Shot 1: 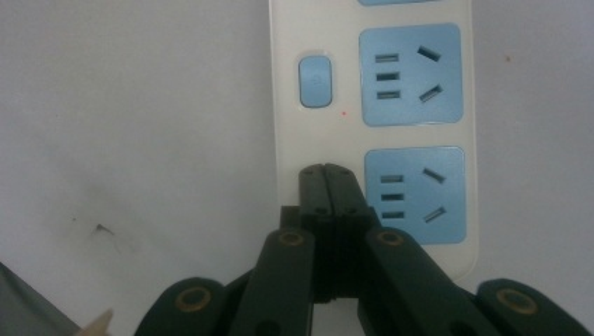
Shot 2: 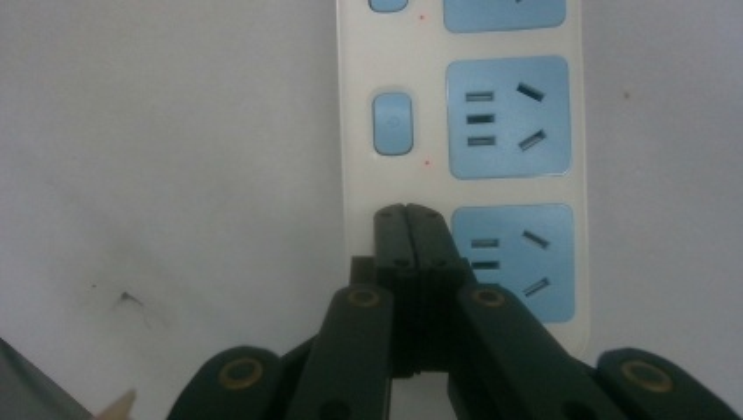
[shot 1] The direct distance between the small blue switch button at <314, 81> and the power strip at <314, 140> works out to 2.1 cm.
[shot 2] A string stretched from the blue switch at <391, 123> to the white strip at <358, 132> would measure 1.0 cm.
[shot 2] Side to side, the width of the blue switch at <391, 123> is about 1.1 cm.
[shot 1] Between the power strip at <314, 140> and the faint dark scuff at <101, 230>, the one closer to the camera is the power strip.
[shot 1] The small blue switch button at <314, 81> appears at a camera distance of 10.6 cm.
